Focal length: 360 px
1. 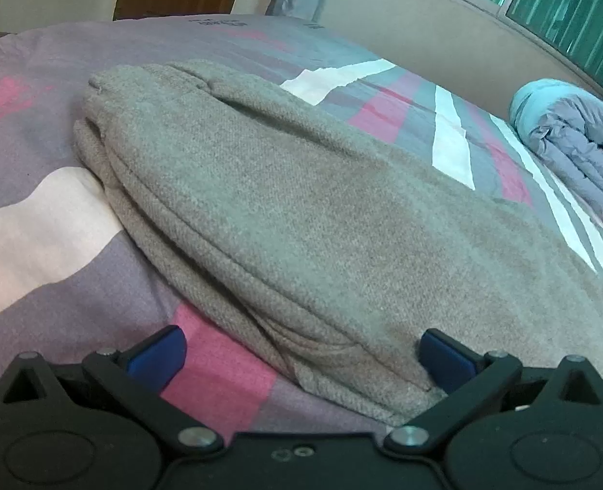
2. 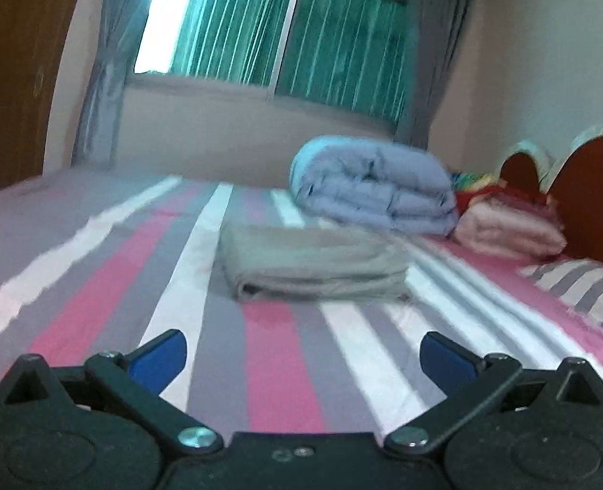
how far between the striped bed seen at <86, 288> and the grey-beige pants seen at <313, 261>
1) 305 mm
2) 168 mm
1
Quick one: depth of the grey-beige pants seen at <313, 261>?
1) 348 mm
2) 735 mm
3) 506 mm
3
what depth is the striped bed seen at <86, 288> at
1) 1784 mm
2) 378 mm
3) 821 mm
2
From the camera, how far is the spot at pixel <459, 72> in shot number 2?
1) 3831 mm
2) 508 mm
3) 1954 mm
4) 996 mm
3
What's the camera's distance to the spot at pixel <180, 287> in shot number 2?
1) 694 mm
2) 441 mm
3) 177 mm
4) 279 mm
2
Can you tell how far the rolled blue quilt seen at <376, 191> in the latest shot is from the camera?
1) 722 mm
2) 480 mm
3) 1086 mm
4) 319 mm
3
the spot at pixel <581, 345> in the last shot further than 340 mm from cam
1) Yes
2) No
1
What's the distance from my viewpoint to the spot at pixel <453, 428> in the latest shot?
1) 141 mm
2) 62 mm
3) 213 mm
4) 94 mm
2
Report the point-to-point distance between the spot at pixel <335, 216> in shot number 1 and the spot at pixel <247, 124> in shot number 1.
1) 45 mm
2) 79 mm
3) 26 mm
2
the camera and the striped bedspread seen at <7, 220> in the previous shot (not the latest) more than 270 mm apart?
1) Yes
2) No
2
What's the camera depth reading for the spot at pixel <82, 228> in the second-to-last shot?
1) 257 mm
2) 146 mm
2
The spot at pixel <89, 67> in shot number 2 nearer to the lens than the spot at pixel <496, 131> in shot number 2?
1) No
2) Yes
2
